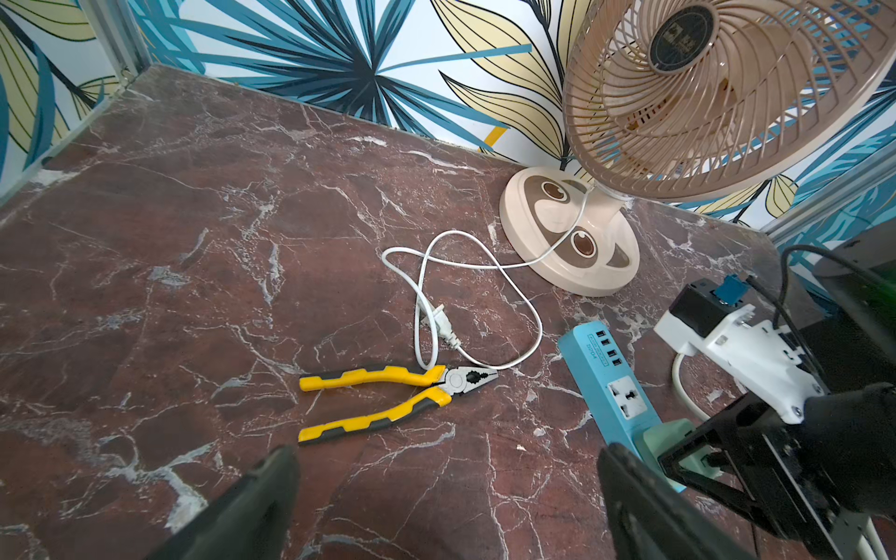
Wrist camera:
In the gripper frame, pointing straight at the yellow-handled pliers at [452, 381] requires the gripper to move down.
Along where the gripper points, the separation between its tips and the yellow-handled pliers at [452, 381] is 15.4 cm.
